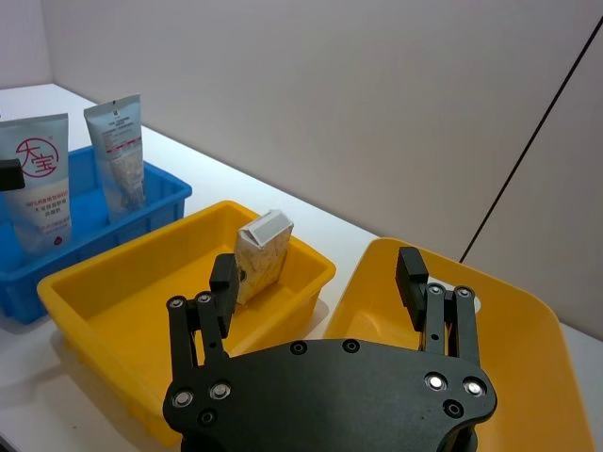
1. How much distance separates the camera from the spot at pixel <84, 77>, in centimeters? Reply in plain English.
From the viewpoint of this photo, the spot at pixel <84, 77> is 81.2 centimeters away.
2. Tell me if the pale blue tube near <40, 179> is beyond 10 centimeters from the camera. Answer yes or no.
Yes
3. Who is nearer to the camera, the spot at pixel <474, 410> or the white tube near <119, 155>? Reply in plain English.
In the comparison between the spot at pixel <474, 410> and the white tube near <119, 155>, the closer to the camera is the spot at pixel <474, 410>.
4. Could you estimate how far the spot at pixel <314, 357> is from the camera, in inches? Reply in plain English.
The spot at pixel <314, 357> appears at a camera distance of 4.5 inches.
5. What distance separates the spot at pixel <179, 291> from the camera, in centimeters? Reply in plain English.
The spot at pixel <179, 291> is at a depth of 43.7 centimeters.
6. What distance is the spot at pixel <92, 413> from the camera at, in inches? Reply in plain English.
The spot at pixel <92, 413> is at a depth of 12.5 inches.
